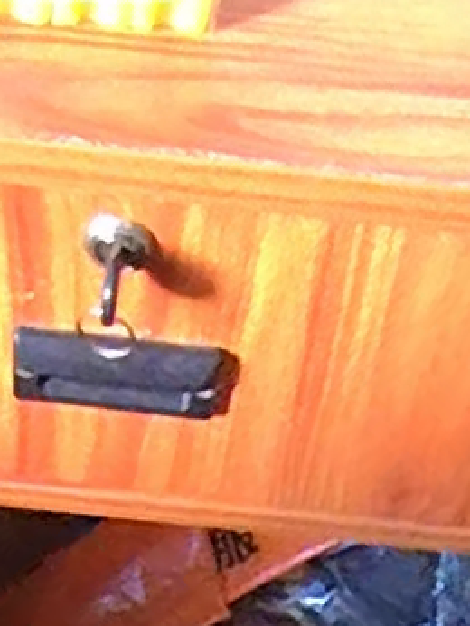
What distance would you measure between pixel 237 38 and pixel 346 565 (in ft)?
2.180

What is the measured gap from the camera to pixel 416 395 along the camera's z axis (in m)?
0.417

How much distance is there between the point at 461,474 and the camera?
18.07 inches

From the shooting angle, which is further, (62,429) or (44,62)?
(62,429)

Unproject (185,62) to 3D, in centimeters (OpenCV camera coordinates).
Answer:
(-1.7, -8.7, 35.6)

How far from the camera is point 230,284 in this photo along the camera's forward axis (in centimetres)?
37.2

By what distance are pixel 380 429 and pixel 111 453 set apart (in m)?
0.113

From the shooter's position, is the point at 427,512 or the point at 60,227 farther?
the point at 427,512

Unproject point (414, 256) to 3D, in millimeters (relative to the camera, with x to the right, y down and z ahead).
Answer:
(61, -20, 359)

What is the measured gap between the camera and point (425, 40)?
382 millimetres

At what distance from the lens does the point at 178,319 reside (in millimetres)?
383

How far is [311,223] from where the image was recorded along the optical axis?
34.7 cm

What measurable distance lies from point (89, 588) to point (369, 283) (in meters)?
0.589

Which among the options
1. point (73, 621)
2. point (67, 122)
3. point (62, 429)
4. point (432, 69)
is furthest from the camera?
point (73, 621)

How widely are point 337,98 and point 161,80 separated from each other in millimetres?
61

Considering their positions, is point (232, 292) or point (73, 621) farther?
point (73, 621)

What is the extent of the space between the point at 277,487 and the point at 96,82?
20.4 cm

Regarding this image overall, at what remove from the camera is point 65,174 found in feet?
1.079

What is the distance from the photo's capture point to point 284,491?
46.4 centimetres

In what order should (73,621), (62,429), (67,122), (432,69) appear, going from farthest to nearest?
1. (73,621)
2. (62,429)
3. (432,69)
4. (67,122)

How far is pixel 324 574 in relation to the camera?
0.947 m

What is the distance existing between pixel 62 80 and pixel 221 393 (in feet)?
0.460

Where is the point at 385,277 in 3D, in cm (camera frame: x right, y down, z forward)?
(5.2, -1.3, 36.7)
